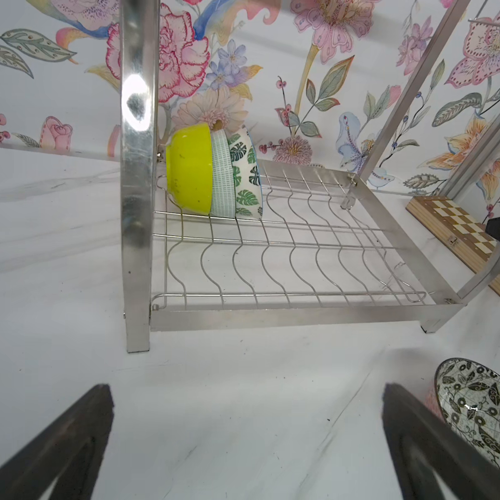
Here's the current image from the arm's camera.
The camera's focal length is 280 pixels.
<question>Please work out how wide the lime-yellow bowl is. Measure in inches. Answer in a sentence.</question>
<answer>To fit around the lime-yellow bowl, the fingers should spread 2.2 inches.</answer>
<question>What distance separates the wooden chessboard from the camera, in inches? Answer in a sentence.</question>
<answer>Measured from the camera, the wooden chessboard is 22.3 inches away.</answer>
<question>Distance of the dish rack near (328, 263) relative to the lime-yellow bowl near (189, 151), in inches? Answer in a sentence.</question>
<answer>The dish rack near (328, 263) lies at a distance from the lime-yellow bowl near (189, 151) of about 10.1 inches.</answer>
